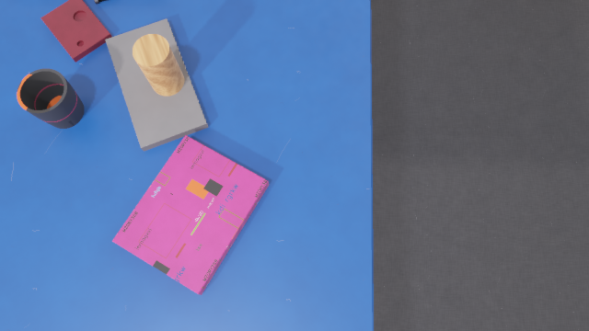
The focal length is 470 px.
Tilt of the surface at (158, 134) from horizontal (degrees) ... 1 degree
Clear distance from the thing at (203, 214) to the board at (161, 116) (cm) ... 0.6 cm
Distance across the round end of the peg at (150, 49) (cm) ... 3.9 cm
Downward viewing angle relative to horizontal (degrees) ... 72 degrees
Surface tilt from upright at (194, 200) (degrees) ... 90 degrees
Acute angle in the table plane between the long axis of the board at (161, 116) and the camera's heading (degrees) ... 21 degrees
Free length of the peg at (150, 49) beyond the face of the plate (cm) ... 6.9 cm
